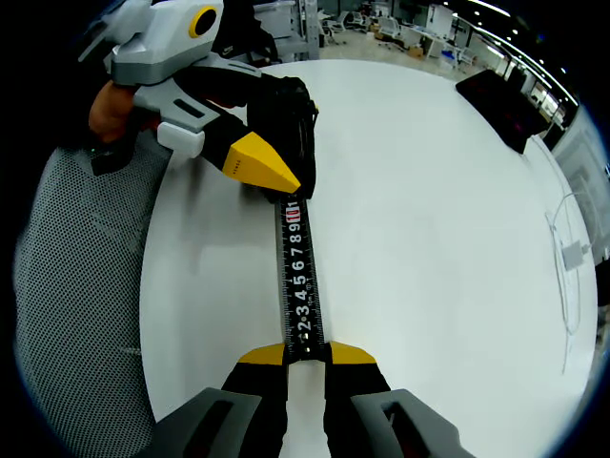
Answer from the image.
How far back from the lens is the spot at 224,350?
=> About 0.123m
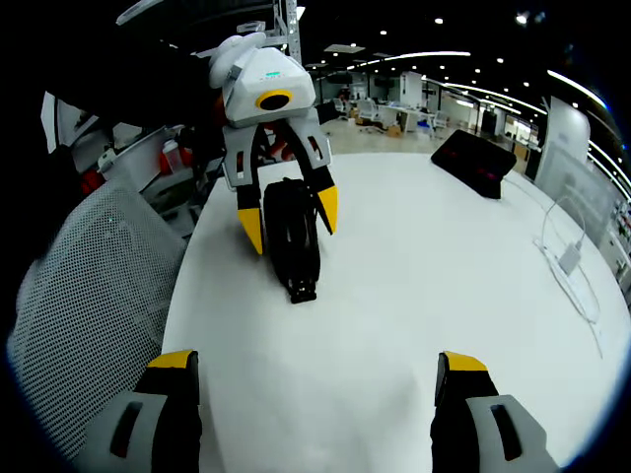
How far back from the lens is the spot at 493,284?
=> About 0.174m
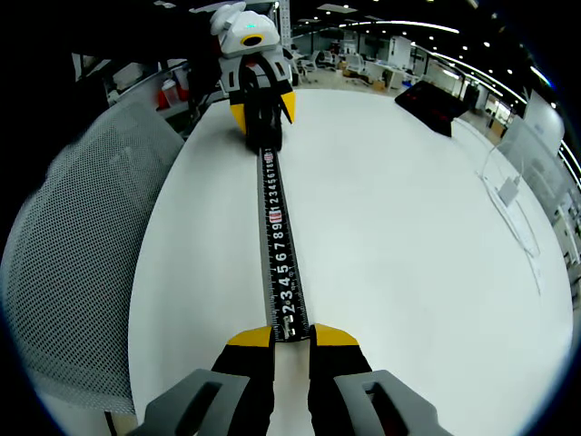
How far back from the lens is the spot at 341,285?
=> About 0.139m
